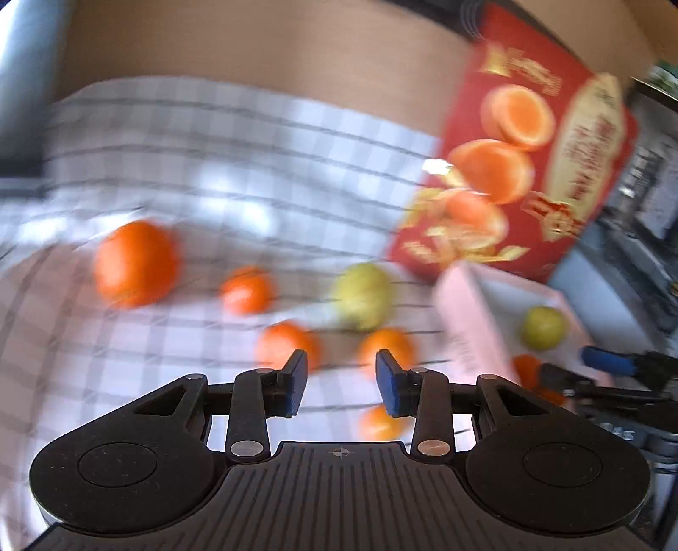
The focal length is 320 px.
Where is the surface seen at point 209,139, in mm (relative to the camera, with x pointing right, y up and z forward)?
(-139, 151, 298)

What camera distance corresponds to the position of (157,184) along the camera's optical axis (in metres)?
0.275

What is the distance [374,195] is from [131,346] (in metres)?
0.328

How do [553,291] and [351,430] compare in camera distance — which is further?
[553,291]

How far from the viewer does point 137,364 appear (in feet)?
0.661

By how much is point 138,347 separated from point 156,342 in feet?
0.056

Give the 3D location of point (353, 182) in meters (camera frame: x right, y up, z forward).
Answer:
(0.018, 0.121, 0.383)

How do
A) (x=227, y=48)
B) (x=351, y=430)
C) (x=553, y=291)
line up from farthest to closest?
(x=553, y=291)
(x=227, y=48)
(x=351, y=430)

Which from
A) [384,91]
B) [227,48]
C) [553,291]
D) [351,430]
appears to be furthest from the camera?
[553,291]

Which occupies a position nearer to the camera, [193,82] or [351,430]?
[351,430]

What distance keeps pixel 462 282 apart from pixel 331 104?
24.1cm

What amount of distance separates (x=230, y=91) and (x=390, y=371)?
321mm

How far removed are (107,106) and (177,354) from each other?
0.924 feet

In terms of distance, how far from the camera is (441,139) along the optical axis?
31.4 centimetres

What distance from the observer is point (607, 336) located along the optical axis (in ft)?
1.050

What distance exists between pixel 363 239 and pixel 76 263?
324mm

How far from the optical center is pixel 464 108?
27.7 centimetres

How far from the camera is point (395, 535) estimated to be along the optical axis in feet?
0.126

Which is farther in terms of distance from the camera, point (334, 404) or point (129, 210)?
point (129, 210)

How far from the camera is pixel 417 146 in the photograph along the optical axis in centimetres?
36.4

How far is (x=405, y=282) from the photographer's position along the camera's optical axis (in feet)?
1.275

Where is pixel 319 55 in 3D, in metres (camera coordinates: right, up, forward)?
(-0.021, 0.240, 0.277)

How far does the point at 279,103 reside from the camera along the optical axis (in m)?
0.303
